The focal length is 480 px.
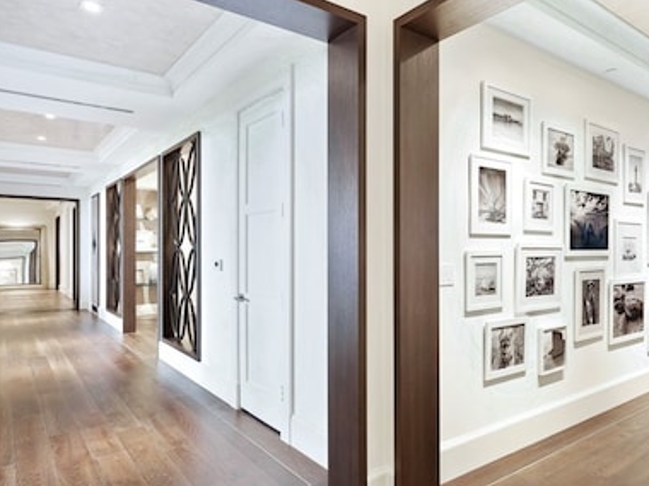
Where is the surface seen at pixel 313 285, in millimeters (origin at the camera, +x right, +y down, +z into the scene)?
(-56, 266, 3001)

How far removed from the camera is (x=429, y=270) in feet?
8.07

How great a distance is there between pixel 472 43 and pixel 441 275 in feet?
4.68

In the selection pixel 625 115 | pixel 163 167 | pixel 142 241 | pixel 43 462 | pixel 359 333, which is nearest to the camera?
pixel 359 333

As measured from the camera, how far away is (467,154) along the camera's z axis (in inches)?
112

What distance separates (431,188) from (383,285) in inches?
22.1

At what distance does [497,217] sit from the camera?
2.98m

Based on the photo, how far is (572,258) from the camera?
11.4 feet

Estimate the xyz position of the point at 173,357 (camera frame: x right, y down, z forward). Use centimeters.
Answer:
(-164, 127, 552)

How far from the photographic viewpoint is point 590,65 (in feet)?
11.4

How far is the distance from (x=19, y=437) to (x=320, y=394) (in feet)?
7.23

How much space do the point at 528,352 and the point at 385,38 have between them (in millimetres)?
2199

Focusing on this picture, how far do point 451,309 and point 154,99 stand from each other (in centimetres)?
330

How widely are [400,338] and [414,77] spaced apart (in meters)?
1.31

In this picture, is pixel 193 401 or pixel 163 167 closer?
pixel 193 401

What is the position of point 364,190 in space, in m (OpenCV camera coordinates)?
(0.20, -0.25, 2.30)

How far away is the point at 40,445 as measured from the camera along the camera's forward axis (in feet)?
11.1

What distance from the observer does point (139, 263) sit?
10.3 meters

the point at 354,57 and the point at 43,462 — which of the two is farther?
the point at 43,462

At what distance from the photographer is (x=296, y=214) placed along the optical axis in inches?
125

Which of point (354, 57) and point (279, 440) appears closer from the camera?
point (354, 57)

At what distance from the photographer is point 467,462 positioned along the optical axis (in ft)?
8.99

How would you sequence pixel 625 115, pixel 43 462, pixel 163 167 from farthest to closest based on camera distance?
1. pixel 163 167
2. pixel 625 115
3. pixel 43 462
